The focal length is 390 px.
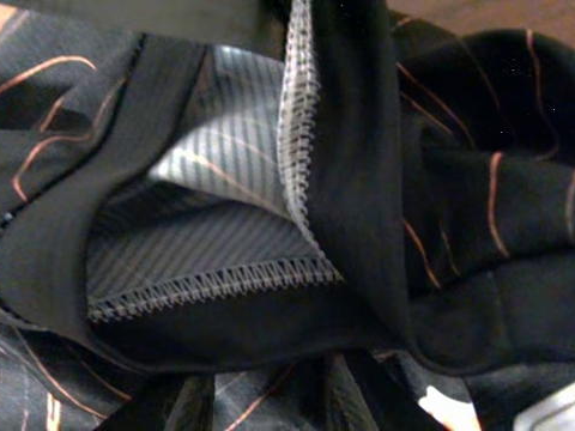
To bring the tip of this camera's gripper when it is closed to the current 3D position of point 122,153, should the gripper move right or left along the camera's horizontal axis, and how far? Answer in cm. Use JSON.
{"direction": "left", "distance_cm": 3.3}

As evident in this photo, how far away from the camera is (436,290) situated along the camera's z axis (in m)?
0.09

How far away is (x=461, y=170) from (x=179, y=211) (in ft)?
0.21

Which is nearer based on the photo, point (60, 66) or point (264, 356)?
point (264, 356)

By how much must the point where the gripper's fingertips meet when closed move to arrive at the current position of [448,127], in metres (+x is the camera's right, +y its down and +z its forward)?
(0.047, -0.057, 0.007)

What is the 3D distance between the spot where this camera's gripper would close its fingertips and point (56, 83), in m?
0.09

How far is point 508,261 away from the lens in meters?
0.09

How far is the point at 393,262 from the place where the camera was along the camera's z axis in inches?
3.03

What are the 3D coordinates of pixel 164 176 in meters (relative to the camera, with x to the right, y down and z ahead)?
(-0.028, -0.009, 0.087)

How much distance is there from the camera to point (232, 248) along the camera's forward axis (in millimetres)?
89

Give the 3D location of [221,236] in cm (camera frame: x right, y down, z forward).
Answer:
(-1.6, 0.5, 9.0)

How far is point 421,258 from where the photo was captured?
0.09 meters

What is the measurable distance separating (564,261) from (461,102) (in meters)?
0.04

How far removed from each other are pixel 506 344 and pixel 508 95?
0.196ft

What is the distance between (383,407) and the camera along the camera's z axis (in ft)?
0.20

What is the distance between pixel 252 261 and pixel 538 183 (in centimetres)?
6.2

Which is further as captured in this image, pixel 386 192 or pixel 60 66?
pixel 60 66

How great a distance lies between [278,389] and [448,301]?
4.6 cm

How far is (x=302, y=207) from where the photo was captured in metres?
0.09

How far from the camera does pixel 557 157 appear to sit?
9.7 centimetres

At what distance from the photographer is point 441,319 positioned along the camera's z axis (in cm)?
8.6

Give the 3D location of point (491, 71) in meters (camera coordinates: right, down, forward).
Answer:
(0.050, -0.036, 0.098)
